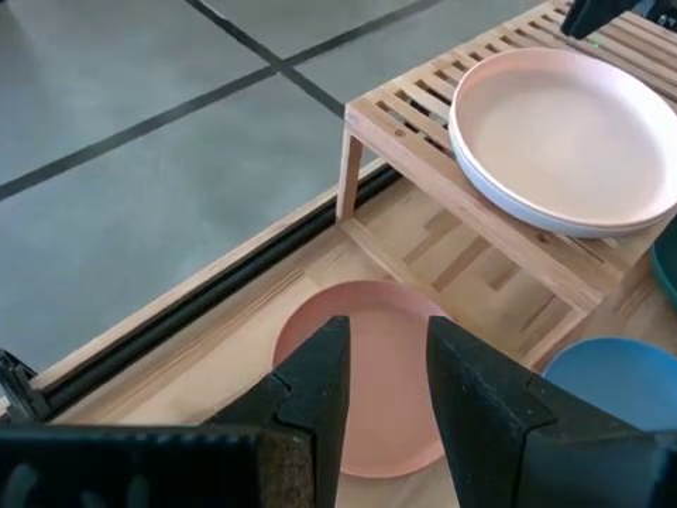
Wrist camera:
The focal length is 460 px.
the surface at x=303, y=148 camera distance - 187.1 centimeters
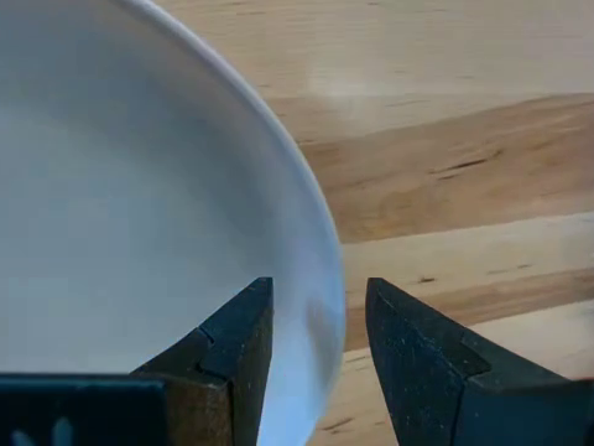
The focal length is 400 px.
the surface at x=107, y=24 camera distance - 8.4 centimeters
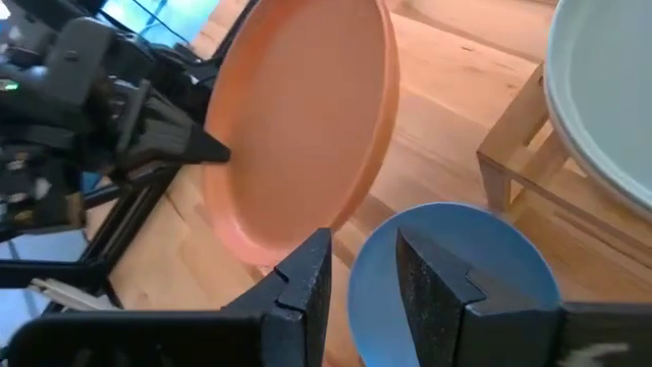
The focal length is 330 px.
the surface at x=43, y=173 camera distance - 20.1 centimeters
